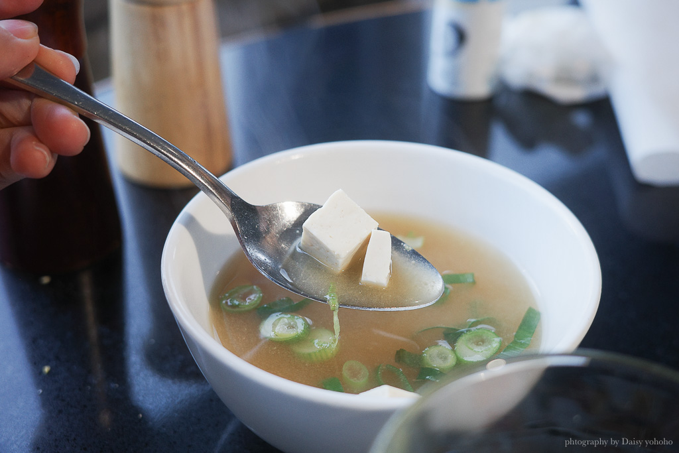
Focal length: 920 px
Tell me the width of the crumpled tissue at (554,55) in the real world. about 5.3 centimetres
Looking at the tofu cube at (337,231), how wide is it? about 1.8 centimetres
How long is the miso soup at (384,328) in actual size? about 9.9 centimetres
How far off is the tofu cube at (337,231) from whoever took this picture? about 28.7 centimetres
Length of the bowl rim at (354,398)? about 10.7 centimetres
